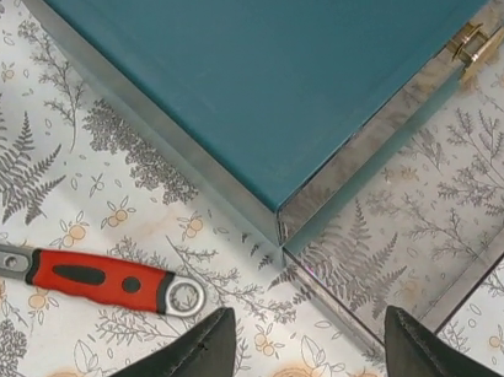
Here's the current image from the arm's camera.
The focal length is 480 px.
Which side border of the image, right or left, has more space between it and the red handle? right
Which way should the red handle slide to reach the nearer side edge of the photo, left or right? left
